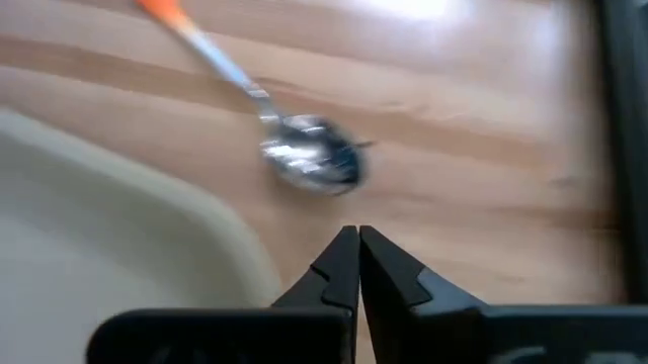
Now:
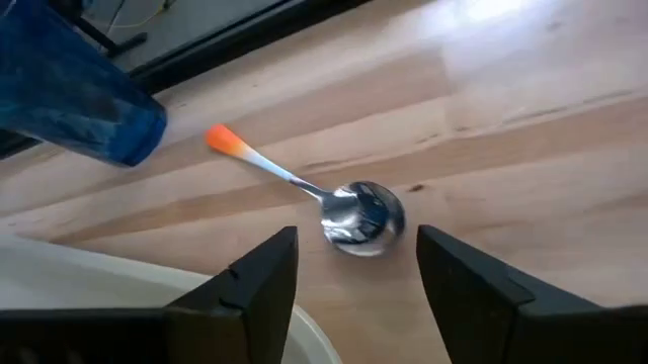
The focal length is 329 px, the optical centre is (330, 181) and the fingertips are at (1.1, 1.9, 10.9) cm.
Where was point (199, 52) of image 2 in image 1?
out of view
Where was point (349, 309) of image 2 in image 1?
[276, 231]
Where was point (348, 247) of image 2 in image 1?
[295, 176]
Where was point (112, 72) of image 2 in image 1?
out of view
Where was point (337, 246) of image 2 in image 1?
[277, 171]
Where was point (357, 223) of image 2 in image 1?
[320, 159]
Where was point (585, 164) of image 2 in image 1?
[492, 173]
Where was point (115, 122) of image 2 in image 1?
out of view
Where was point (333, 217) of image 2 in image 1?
[292, 145]
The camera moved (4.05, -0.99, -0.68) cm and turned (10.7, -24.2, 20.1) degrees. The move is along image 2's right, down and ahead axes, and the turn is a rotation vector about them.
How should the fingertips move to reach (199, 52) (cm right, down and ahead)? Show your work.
Same point in image 1: out of view, so can't triangulate
Estimated depth ~ 28.1 cm
Right of the camera ~ -11.3 cm
Down from the camera ~ -11.2 cm
Offset = (right, down, depth) - fingertips = (-11.3, -11.2, 28.1) - (1.1, 1.9, 10.9) = (-12.4, -13.1, 17.2) cm
Would closing now pinch that exact spot? no
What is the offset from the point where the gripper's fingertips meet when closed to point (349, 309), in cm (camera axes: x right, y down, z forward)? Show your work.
Same point in image 1: (276, 231)
Lens distortion: small
Without the rotation = (276, 231) rotated by (-10.7, 24.2, -20.1) degrees = (450, 290)
Shift in x = 450 - 349 = 101 px
Pixels from centre = 450 - 330 = 120 px
Depth = (focal length * move right - pixels from centre * move ahead) / shift = (329 * 4.05 - 120 * (-0.68)) / 101 = (1332.45 - (-81.6)) / 101 = 1414.05 / 101 = 14.0 cm
Right of the camera = (x - centre x) * depth / focal length = (349 - 330) * 14.0 / 329 = 0.8 cm
Down from the camera = (y - centre y) * depth / focal length = (309 - 181) * 14.0 / 329 = 5.4 cm
Offset = (right, down, depth) - fingertips = (0.8, 5.4, 14.0) - (1.1, 1.9, 10.9) = (-0.3, 3.5, 3.1) cm
Would closing now pinch that exact spot? no
